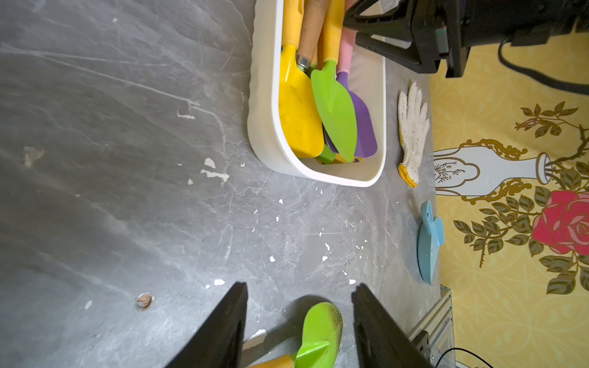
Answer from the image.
how much do we shift the wrist sideways to center the fingers on the purple shovel
Options: right by 3 inches | left by 3 inches

right by 3 inches

Along the tool's pointing axis, how far past the tip is the purple shovel?
Options: 7 inches | 13 inches

7 inches

